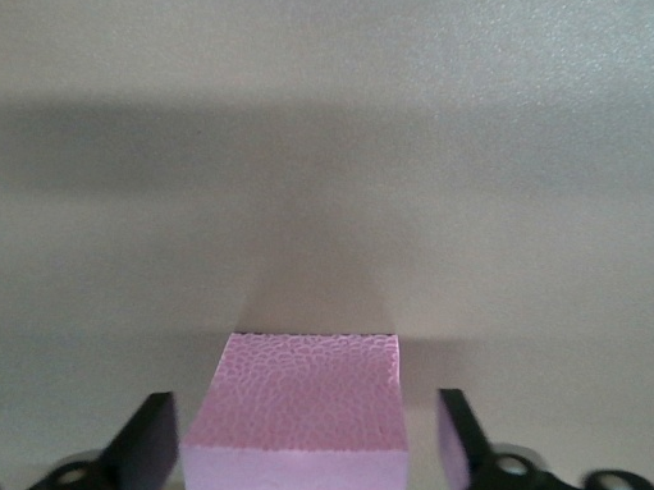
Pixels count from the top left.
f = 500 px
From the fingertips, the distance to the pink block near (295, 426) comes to 3.4 cm.
